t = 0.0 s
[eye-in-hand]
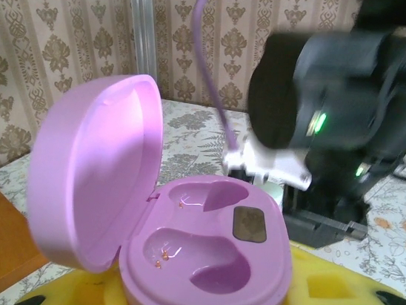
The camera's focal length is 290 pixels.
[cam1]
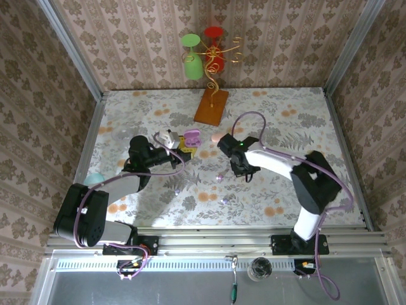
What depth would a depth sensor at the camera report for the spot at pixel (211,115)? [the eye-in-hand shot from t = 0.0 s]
72.8 centimetres

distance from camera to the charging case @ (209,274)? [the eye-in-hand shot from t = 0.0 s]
6.3 centimetres

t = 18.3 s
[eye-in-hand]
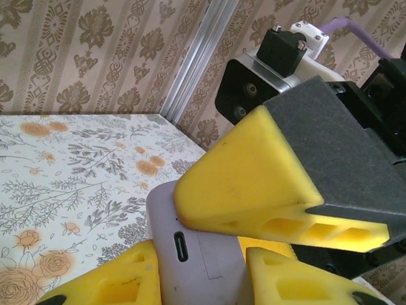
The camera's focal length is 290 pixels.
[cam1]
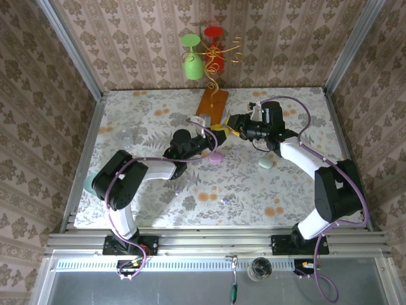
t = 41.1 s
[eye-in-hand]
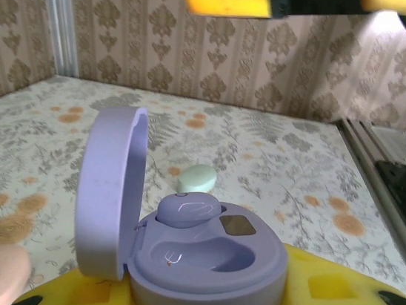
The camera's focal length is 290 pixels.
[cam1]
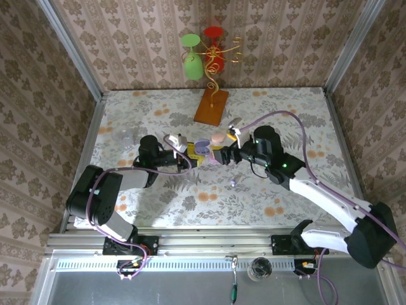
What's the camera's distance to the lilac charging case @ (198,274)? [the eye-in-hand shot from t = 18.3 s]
7.5 centimetres

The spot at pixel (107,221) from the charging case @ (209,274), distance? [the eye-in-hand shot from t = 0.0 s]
3.0 centimetres

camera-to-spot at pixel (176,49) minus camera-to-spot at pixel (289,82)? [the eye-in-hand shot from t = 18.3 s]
51.9 centimetres

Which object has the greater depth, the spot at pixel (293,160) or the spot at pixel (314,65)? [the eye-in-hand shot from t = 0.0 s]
the spot at pixel (293,160)

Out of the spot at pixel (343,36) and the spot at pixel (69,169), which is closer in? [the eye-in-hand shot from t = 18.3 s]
the spot at pixel (69,169)

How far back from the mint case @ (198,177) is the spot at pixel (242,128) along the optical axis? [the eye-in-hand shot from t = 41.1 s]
21.0 centimetres

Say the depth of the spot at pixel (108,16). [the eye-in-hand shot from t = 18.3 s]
48.9 centimetres

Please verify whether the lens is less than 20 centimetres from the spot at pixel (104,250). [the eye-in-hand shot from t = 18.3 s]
no

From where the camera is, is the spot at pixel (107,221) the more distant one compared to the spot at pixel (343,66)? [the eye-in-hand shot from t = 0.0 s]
no

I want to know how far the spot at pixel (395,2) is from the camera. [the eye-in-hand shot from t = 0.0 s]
16.7 centimetres

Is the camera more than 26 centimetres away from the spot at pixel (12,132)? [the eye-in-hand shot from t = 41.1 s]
yes

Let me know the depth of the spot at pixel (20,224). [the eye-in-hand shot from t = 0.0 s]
36.1 centimetres

